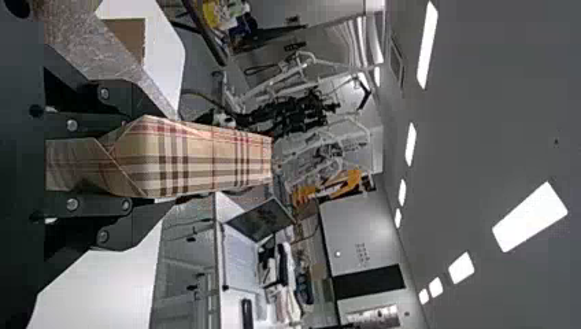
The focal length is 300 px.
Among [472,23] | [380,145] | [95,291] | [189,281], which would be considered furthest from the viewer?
[380,145]

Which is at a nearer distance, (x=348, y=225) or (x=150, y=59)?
(x=150, y=59)

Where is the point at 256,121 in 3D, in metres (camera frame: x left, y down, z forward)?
(0.417, -0.456, 3.243)

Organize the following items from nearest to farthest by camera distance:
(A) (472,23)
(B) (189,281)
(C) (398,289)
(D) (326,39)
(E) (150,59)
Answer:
(E) (150,59), (B) (189,281), (A) (472,23), (D) (326,39), (C) (398,289)

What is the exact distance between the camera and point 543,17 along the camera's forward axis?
1.973 m

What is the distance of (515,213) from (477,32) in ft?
5.600

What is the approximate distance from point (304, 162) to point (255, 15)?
2.770 meters

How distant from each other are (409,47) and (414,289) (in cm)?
724.1

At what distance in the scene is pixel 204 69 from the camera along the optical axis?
11.150ft

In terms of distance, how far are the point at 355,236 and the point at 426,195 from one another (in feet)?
15.226

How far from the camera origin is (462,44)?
3.064 m

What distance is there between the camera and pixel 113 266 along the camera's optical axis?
0.485 meters

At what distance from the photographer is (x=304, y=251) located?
5.297 m

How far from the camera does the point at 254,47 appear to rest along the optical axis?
15.073 ft

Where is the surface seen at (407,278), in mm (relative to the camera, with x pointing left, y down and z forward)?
(-3430, 3538, 9038)

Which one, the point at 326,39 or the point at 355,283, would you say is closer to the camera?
the point at 326,39

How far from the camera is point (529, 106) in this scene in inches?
90.17

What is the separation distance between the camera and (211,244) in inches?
102.66

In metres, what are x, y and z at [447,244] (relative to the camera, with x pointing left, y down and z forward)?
(-2.590, 1.389, 5.037)

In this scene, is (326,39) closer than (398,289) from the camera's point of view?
Yes

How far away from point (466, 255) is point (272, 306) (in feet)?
12.497

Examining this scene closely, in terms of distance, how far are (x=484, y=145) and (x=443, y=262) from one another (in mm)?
3263

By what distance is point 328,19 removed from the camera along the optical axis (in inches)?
214.14
